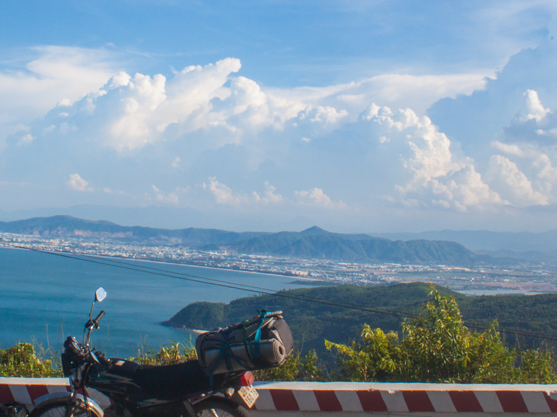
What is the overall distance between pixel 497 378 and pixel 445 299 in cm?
114

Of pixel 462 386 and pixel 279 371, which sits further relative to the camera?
pixel 279 371

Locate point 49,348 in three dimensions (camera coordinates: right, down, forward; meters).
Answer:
(-3.45, 2.15, 9.58)

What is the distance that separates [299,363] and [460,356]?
2.07m

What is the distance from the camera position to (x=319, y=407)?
16.6 ft

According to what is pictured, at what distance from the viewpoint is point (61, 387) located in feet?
18.3

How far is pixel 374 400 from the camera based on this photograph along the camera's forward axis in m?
5.00

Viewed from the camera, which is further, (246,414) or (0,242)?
(0,242)

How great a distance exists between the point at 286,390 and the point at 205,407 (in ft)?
2.32

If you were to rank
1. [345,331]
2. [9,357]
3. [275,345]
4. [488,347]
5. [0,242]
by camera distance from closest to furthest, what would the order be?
1. [275,345]
2. [488,347]
3. [9,357]
4. [0,242]
5. [345,331]

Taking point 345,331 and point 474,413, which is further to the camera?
point 345,331

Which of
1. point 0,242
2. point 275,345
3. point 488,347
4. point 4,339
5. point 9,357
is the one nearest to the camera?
point 275,345

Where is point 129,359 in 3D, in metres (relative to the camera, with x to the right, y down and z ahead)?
(-1.35, 1.40, 5.68)

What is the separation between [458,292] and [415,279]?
21725mm

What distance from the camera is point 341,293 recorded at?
54.4 m

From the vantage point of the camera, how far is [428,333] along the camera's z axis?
746 cm

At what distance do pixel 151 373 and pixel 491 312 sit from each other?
134 feet

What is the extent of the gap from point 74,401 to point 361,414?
238 cm

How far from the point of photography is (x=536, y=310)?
1580 inches

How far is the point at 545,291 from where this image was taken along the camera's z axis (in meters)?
55.8

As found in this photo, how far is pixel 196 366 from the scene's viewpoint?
4974mm

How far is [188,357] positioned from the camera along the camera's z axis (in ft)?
26.3

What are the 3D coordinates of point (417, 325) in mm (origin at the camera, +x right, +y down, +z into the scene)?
(1823, 1543, 7639)
